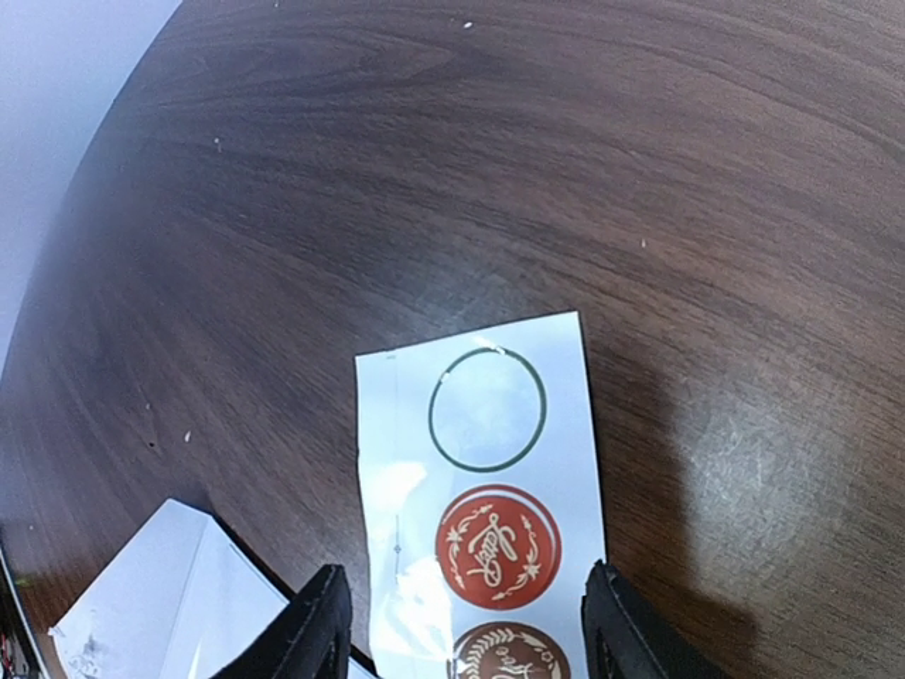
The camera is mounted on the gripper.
> robot gripper, avoid the small white sticker strip: which vertical image direction?
Down.
> Hey, the place where the red round sticker at (x=498, y=548) is: how would the small white sticker strip at (x=480, y=451) have to move to get there, in the camera's left/right, up/down and forward/back?
0.5 cm to the right, 2.4 cm down, 0.9 cm back.
